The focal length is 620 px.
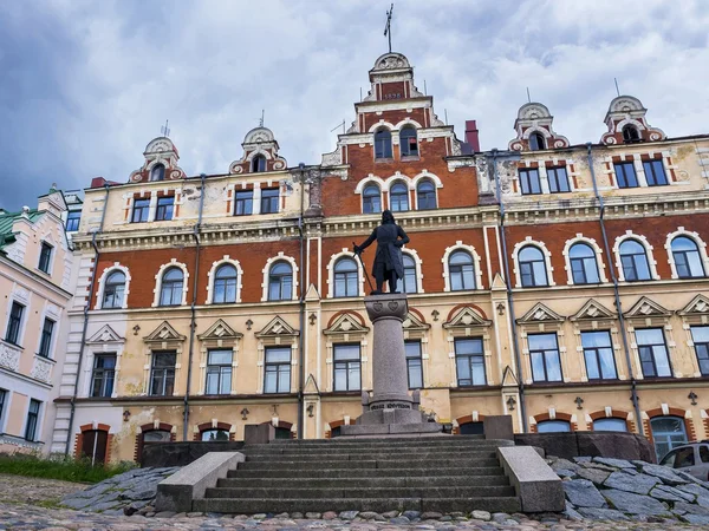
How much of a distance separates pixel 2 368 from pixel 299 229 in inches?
525

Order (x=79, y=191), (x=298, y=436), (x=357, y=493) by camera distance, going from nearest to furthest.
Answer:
(x=357, y=493) < (x=298, y=436) < (x=79, y=191)

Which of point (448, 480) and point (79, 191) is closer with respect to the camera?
point (448, 480)

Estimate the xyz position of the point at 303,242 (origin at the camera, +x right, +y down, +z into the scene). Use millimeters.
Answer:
(-2360, -1058, 28266)

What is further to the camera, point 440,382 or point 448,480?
point 440,382

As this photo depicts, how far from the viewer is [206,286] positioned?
28.2 m

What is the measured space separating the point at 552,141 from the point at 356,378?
14.9m

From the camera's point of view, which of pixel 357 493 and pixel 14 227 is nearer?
pixel 357 493

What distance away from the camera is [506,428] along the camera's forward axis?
13.3 meters

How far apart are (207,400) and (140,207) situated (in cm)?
1094

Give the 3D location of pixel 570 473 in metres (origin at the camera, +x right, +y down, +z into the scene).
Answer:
(4.08, 3.95, 11.65)

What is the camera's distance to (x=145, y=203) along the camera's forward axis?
30766mm

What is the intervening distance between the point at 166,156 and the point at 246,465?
23.5 metres

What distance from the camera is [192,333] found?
27109 mm

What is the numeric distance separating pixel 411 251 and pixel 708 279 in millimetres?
12157

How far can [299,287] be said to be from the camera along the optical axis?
27.5 meters

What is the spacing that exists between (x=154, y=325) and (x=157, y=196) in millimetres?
6892

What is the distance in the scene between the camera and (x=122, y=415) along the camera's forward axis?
26062 mm

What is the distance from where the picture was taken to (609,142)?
28.9 meters

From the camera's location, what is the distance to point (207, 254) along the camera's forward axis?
94.7 ft

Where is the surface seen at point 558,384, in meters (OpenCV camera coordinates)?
(7.98, 4.65, 24.09)

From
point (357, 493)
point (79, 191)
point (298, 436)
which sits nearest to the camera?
point (357, 493)

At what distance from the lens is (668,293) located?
2527cm
